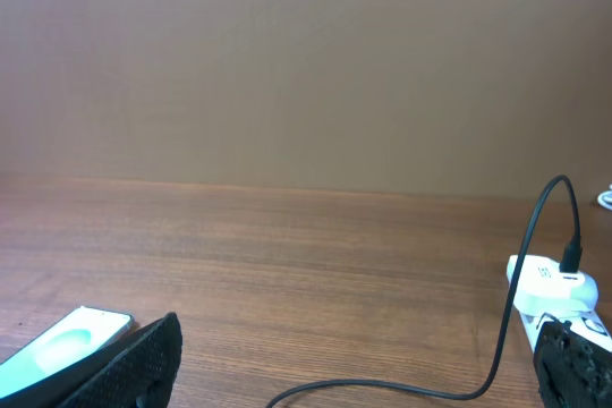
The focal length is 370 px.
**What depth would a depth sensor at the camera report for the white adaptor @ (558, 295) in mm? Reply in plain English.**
Its depth is about 317 mm.

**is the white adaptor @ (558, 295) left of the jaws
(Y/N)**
N.

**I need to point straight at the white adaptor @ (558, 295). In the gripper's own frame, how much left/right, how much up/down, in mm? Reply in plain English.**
You'd move 171 mm to the right and 133 mm down.

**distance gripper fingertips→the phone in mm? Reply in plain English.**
approx 359 mm

